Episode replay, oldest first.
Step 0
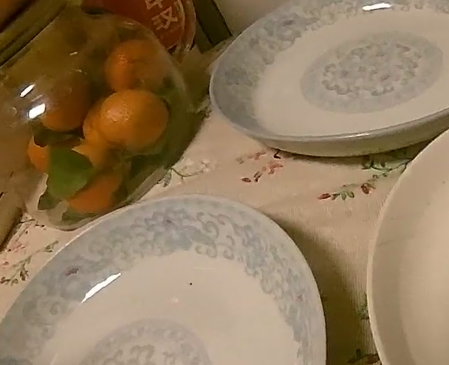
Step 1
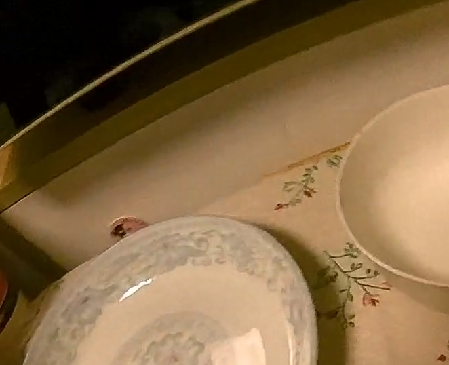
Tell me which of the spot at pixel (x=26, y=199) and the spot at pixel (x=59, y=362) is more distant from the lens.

The spot at pixel (x=26, y=199)

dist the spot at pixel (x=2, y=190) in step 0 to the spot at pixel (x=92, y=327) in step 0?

Approximately 185 mm

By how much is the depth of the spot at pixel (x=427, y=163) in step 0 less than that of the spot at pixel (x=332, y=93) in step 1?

104 mm

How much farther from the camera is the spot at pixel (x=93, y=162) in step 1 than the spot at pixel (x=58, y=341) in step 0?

112 mm

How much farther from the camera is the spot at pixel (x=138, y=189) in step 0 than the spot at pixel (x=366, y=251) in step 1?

118 mm

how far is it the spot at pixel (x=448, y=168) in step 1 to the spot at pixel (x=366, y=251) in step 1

Approximately 78 mm

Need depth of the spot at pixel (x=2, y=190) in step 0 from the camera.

Approximately 347 mm

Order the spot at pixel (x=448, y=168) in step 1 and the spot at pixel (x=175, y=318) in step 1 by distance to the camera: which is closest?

The spot at pixel (x=448, y=168) in step 1

